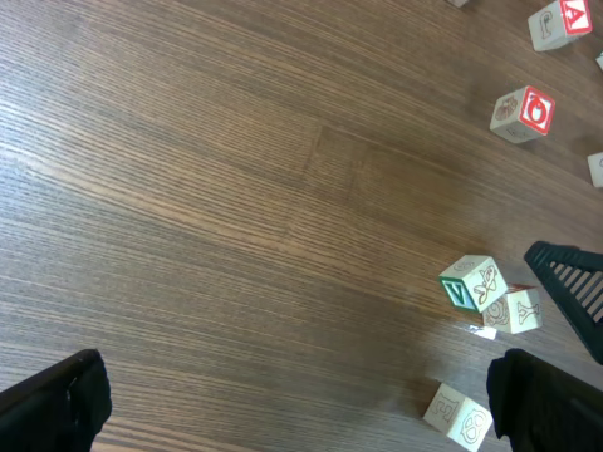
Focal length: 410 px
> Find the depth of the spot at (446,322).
~30.9 centimeters
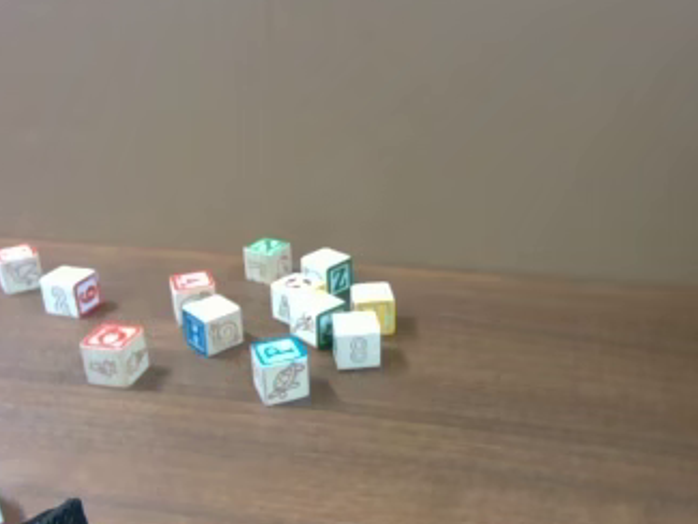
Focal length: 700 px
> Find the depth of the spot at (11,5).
~63.4 centimeters
